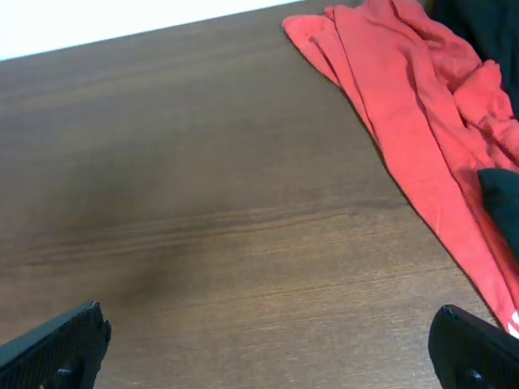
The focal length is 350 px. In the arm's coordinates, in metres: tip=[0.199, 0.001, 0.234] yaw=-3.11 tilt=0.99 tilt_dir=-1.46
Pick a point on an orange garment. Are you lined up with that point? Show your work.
Orange garment: pixel (415, 80)
Where the gripper would land if lowered vertically: (301, 382)
Gap right in the picture ≈ 0.159 m
Gap up in the picture ≈ 0.335 m
Picture right, in the arm's axes = (cos(yaw), sin(yaw)) = (cos(-3.11), sin(-3.11)) = (-1.000, -0.032)
Picture up, in the arm's axes = (-sin(yaw), cos(yaw)) = (0.032, -1.000)
Move = gap right * picture right + gap up * picture up = 0.159 * (-1.000, -0.032) + 0.335 * (0.032, -1.000) = (-0.148, -0.340) m
Goal = tip + move = (0.199, 0.001) + (-0.148, -0.340) = (0.051, -0.339) m
Distance to move = sqrt((-0.148)^2 + (-0.340)^2) = 0.371 m
Lined up (within 0.02 m)? 0.371 >= 0.02, so no
